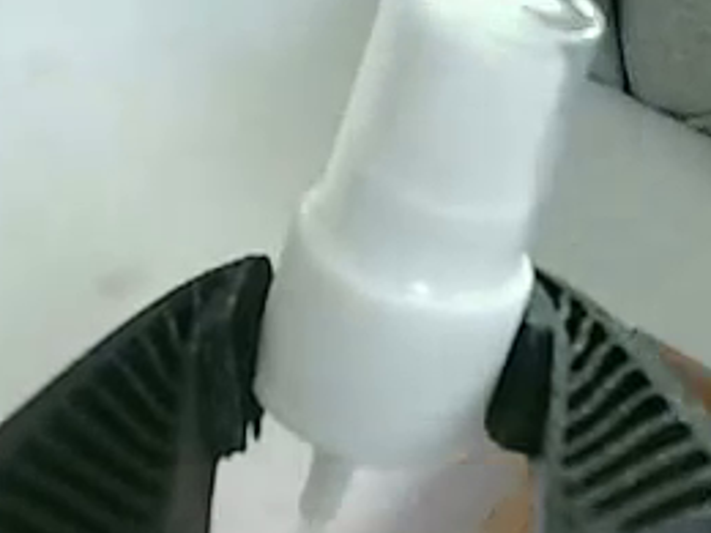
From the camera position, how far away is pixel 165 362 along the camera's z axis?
4.57 inches

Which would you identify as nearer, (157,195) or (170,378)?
(170,378)

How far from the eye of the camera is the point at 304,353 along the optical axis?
0.420ft

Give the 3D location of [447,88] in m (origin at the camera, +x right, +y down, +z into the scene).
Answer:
(0.008, -0.016, 0.113)

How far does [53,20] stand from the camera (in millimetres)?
508

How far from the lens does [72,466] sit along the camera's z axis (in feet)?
0.334

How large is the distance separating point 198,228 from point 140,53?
0.095m

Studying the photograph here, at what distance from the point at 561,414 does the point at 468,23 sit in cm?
3.6

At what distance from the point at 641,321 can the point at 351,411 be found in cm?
33.2

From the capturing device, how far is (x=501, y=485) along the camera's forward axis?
40.0cm

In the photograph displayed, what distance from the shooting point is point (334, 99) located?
1.631 feet

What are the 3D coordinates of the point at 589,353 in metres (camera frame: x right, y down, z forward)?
(0.022, 0.008, 0.119)

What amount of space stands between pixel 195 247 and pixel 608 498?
35.4cm

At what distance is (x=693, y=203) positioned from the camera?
1.583 feet

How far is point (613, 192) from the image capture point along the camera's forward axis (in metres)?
0.482

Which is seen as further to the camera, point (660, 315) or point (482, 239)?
point (660, 315)

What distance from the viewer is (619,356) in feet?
0.385

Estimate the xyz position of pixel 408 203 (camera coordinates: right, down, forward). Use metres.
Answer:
(0.005, -0.006, 0.119)

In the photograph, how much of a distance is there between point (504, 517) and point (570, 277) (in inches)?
4.33

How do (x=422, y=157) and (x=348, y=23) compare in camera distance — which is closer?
(x=422, y=157)
